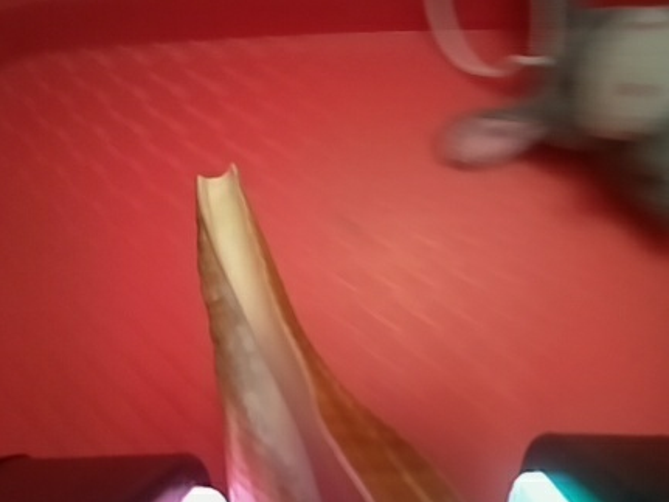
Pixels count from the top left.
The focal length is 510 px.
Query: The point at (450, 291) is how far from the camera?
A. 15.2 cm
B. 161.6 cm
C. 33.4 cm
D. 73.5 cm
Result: A
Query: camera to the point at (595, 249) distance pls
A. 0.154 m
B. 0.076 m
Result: A
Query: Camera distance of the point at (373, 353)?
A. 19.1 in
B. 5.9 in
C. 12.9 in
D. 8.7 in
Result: B
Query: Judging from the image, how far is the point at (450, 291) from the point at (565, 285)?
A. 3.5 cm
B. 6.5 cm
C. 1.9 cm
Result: A
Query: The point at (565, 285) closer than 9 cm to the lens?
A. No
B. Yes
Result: A
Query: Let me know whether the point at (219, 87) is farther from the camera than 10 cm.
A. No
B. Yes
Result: B
